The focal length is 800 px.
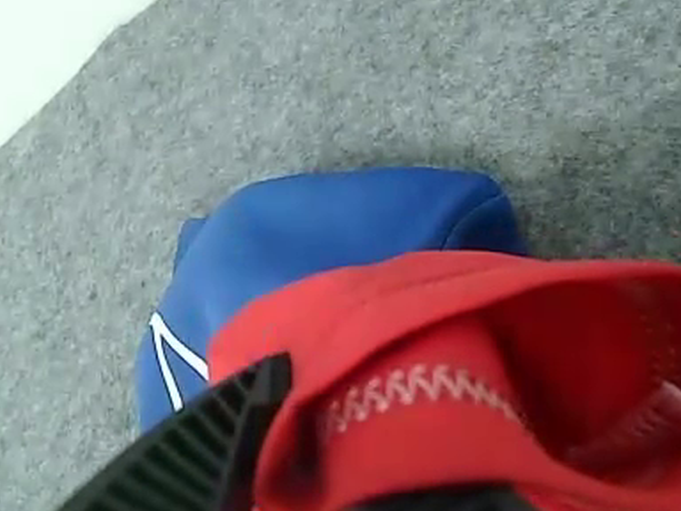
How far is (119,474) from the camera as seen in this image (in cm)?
10.1

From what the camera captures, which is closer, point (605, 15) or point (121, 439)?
point (605, 15)

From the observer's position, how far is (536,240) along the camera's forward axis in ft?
0.879

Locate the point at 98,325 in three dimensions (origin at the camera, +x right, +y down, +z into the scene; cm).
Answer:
(-10.9, 3.2, 36.4)

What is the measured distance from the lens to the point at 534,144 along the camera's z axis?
0.910ft

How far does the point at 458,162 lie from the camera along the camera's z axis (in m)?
0.291

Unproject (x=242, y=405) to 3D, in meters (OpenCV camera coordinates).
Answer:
(-0.014, 0.022, 0.118)

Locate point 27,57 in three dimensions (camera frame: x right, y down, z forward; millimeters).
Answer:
(-164, -104, 420)

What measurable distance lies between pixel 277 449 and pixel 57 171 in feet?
1.095

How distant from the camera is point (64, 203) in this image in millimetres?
401

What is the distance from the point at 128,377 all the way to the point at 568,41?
0.223m

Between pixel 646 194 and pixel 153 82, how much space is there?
24.4cm

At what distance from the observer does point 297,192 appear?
0.821ft

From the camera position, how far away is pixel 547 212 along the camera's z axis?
0.880 feet

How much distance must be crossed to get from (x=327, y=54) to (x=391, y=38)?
3.1cm

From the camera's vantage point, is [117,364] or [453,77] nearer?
[453,77]

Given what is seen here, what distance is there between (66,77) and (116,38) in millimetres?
37

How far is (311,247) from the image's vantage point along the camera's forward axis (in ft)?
0.776

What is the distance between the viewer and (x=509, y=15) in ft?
0.975

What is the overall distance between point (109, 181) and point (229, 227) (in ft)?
0.523

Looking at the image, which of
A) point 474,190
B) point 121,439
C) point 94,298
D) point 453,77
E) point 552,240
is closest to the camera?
point 474,190

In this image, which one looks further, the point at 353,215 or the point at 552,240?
the point at 552,240

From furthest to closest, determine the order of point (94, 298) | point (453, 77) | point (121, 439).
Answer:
point (94, 298) > point (121, 439) > point (453, 77)
